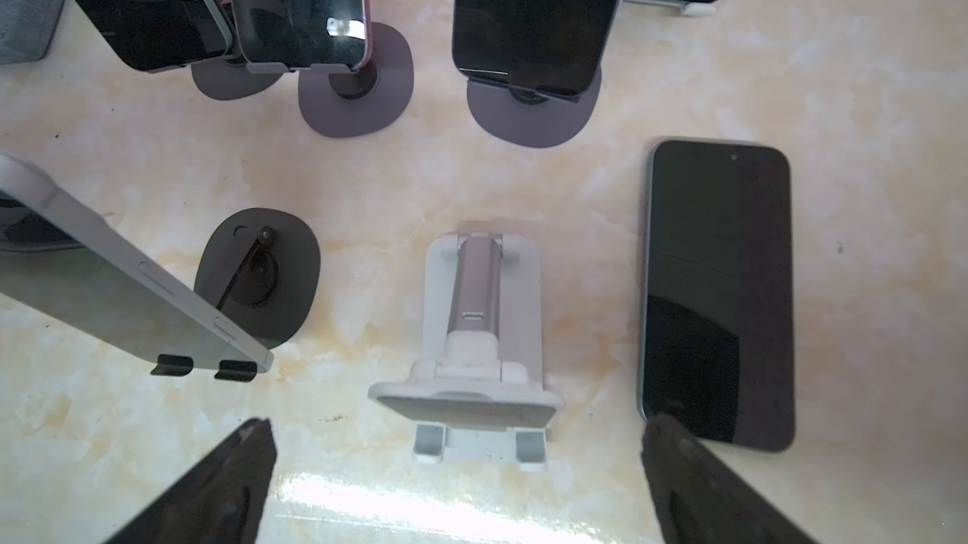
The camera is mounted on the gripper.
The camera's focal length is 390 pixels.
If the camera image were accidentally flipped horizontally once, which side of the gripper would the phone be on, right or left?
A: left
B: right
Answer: A
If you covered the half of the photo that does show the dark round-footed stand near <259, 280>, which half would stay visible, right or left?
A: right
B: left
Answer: A
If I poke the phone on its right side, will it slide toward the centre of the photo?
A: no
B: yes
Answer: B
